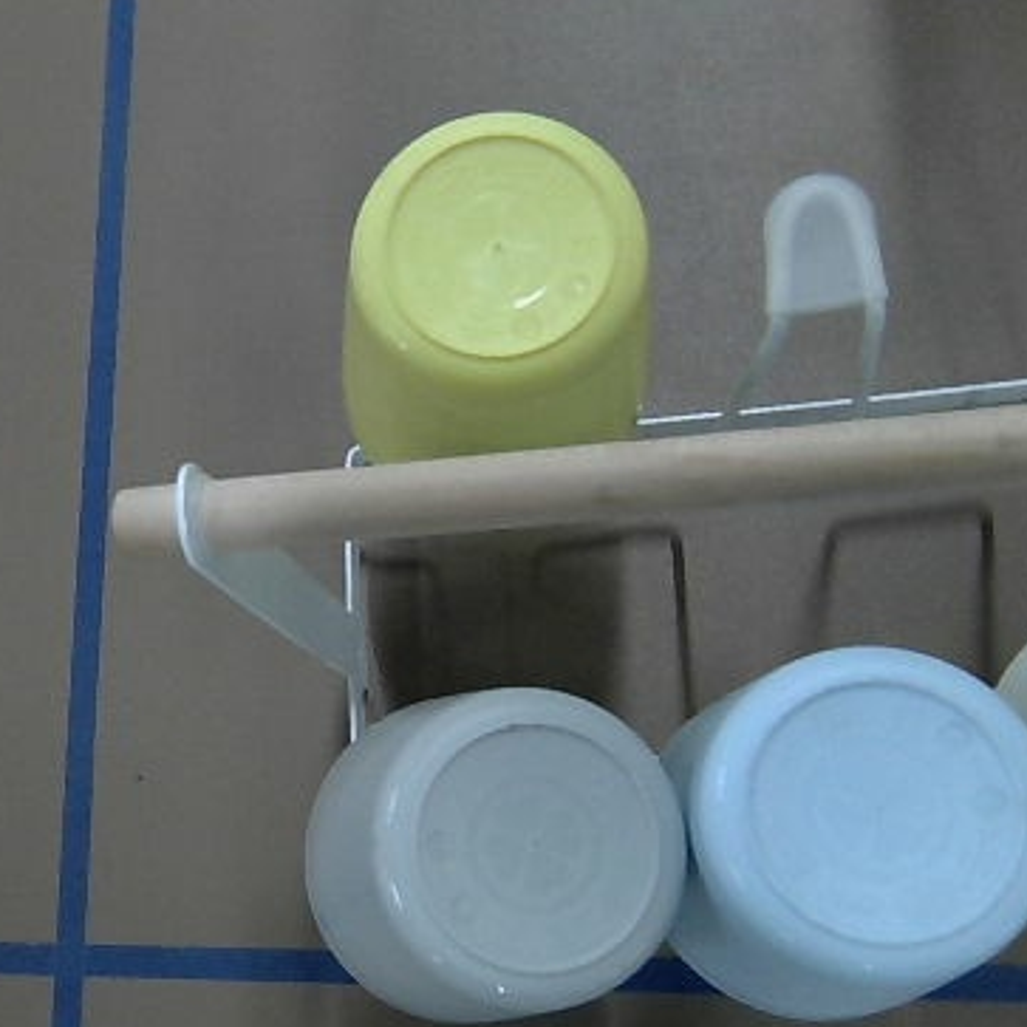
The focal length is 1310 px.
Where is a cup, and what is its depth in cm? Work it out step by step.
Pixel: (499, 830)
Endpoints: (466, 697), (523, 1014)
Apparent size = √((523 − 466)² + (1014 − 697)²) = 322 px
Actual size ≈ 5.6 cm
Depth = focal length × actual size ÷ apparent size = 1310 × 5.6 ÷ 322 = 22.8 cm
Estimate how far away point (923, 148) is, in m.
0.40
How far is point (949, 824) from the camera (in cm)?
21.3
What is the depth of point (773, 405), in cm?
39.0
